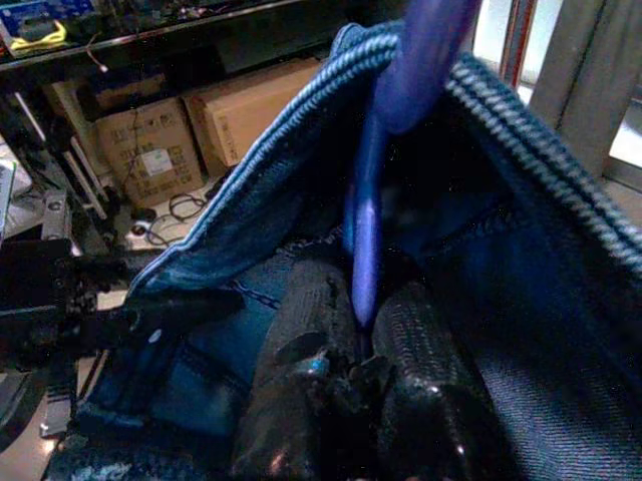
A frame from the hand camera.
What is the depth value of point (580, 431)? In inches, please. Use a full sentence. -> The depth of point (580, 431) is 3.3 in.
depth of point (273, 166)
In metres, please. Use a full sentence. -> Point (273, 166) lies at roughly 0.076 m from the camera.
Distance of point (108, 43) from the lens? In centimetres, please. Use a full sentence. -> In this image, the depth of point (108, 43) is roughly 98.1 cm.
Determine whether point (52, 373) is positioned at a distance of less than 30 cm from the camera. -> Yes.
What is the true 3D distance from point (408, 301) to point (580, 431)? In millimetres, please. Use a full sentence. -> From point (408, 301) to point (580, 431) it is 51 mm.
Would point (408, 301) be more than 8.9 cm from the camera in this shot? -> No.
